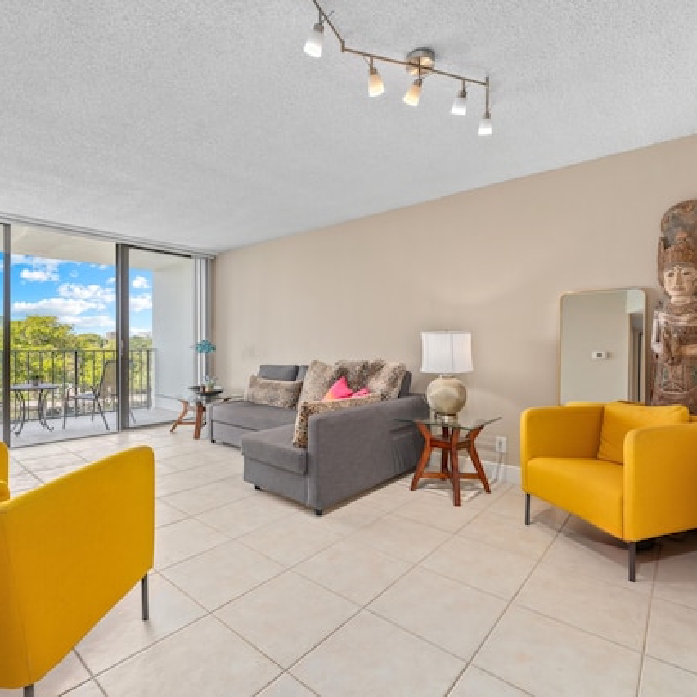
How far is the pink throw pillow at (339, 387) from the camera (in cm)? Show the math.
Opposite edges: (324, 393), (353, 393)
True span ≈ 26.4 cm
Span in the image = 353 − 324 = 29 px
Focal length ≈ 410 px
Distance = focal length × true span / span in the image = 410 × 26.4 / 29 = 373.2 cm
